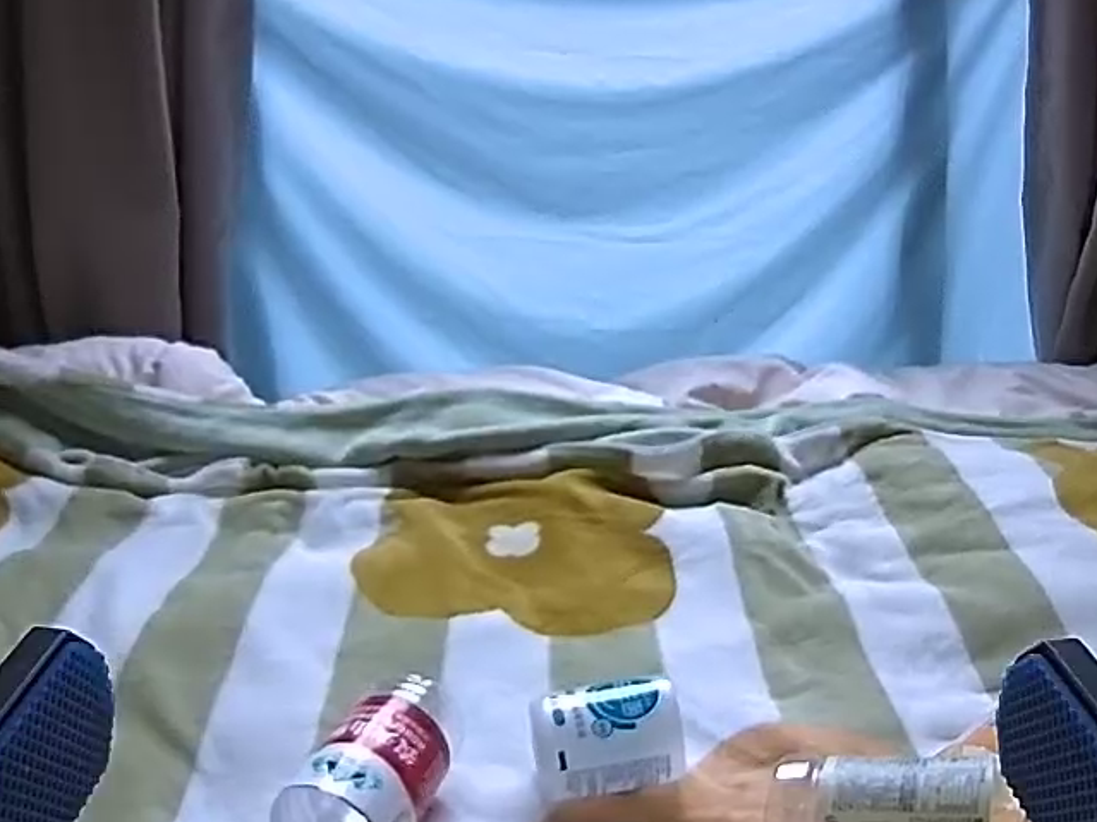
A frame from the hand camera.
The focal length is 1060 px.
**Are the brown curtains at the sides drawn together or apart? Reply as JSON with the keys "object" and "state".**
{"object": "brown curtains", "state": "apart"}

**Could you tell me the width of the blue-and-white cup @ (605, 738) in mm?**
About 82 millimetres.

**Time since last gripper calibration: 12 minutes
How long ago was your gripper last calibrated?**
12 minutes ago

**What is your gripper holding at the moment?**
My gripper doesn't appear to be holding anything.

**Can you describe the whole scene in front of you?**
I'm looking across a bed or similar soft surface covered with a green-and-white striped blanket with mustard-yellow flower shapes. Three containers are near the bottom of my view: a clear one with a red label, a white one with blue markings and a clear one with a pale label. Behind the bedding, a light blue cloth hangs between brown curtains.

